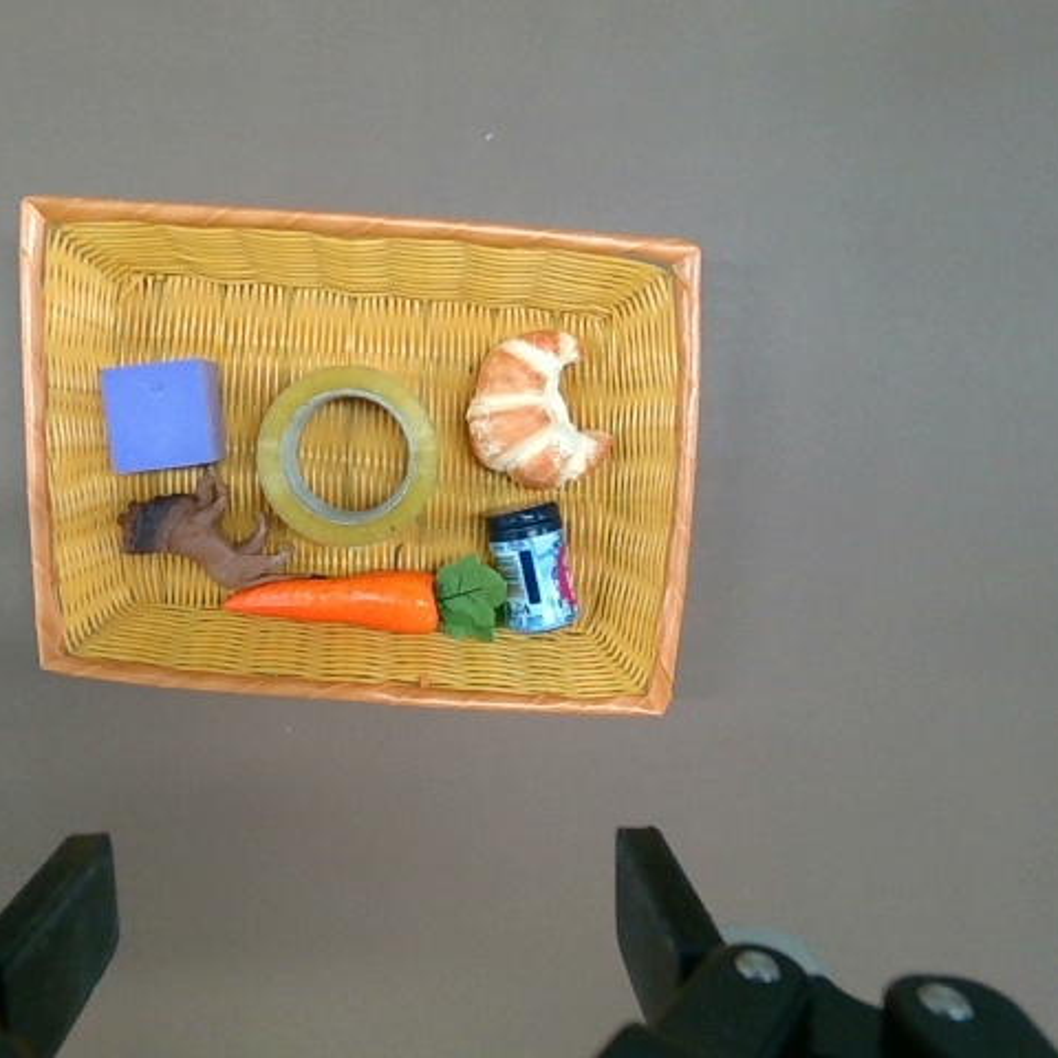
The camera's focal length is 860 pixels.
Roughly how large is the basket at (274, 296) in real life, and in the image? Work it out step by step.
Actual span ≈ 38.0 cm
Edge pixels: (28, 438), (692, 478)
Span in the image = √((692 - 28)² + (478 - 438)²) = 665 px
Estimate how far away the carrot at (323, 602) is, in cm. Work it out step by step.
Actual span ≈ 13.5 cm
Edge pixels: (225, 602), (435, 602)
Span in the image = 435 - 225 = 210 px
Distance from the camera = focal length × actual span / span in the image = 860 × 13.5 / 210 = 55.3 cm
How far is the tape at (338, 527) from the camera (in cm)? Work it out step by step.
Actual span ≈ 11.1 cm
Edge pixels: (348, 366), (348, 545)
Span in the image = 545 - 366 = 179 px
Distance from the camera = focal length × actual span / span in the image = 860 × 11.1 / 179 = 53.3 cm
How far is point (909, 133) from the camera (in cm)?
53.5
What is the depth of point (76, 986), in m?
0.132
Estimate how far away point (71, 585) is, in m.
0.525
